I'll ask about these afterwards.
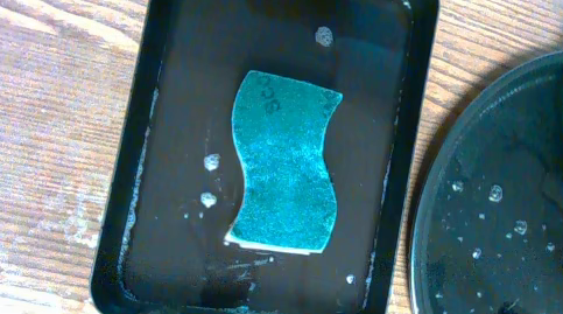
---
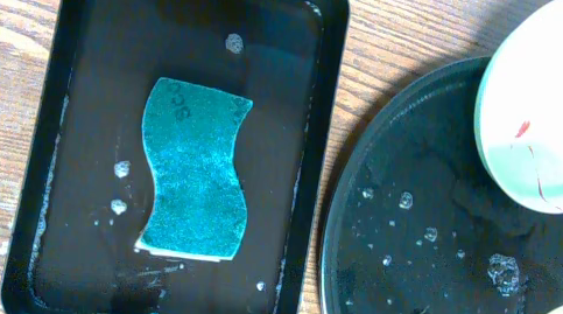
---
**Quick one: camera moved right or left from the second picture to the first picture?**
left

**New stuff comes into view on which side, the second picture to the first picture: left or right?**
left

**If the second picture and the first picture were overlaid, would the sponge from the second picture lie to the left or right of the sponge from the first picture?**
left

